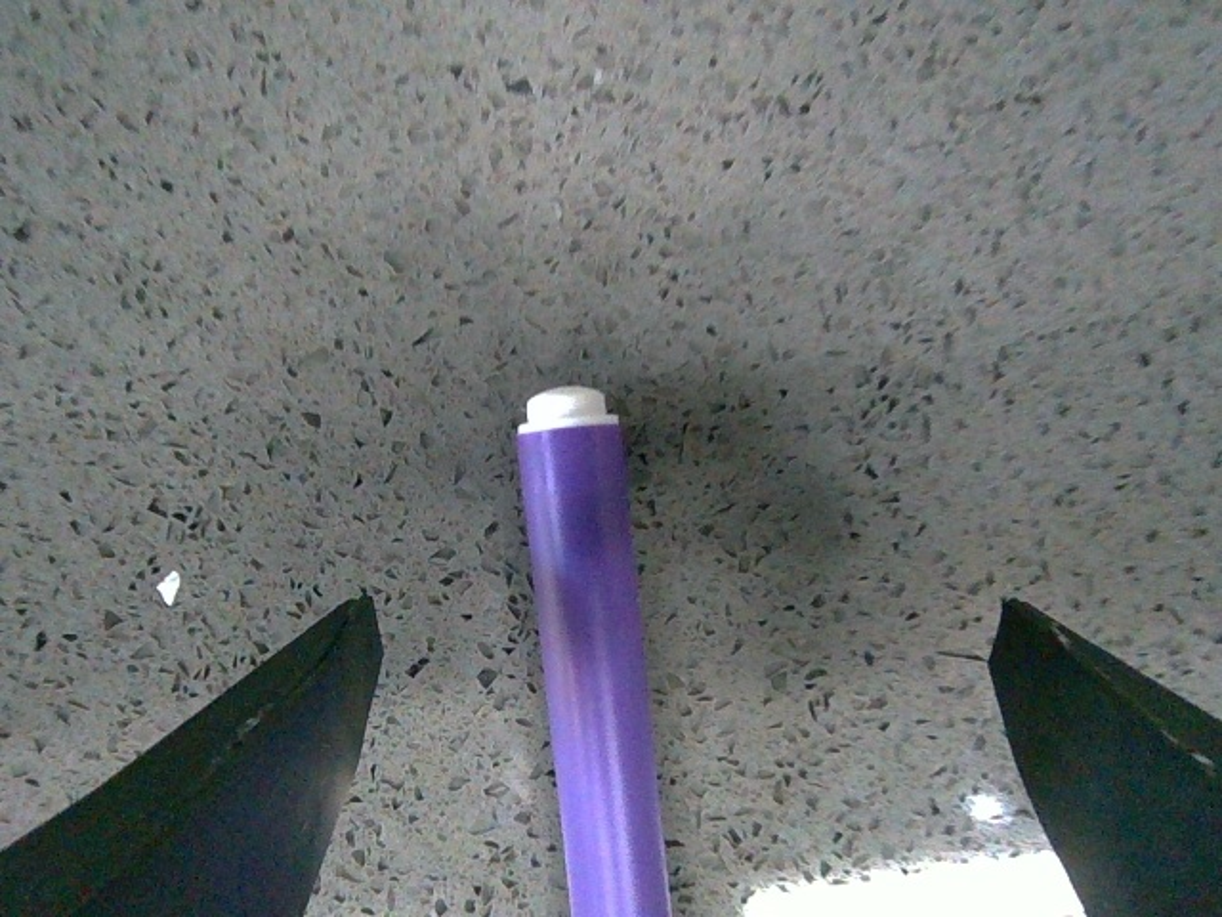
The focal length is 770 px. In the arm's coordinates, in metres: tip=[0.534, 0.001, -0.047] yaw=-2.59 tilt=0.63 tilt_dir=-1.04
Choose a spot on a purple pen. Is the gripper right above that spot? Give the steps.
Purple pen: pixel (569, 444)
Spot straight below the gripper: (662, 618)
Error right in the image ≈ -0.015 m
Error up in the image ≈ 0.025 m
Image right, in the arm's axes = (cos(yaw), sin(yaw)) = (cos(-2.59), sin(-2.59)) = (-0.852, -0.524)
Image up, in the arm's axes = (-sin(yaw), cos(yaw)) = (0.524, -0.852)
Move = error right · image right + error up · image up = -0.015 · (-0.852, -0.524) + 0.025 · (0.524, -0.852) = (0.026, -0.013) m
New position = tip + move = (0.534, 0.001) + (0.026, -0.013) = (0.560, -0.012) m
Distance to move = √(0.026² + (-0.013)²) = 0.029 m
Lined up (within 0.02 m)? 0.029 ≥ 0.02, so no
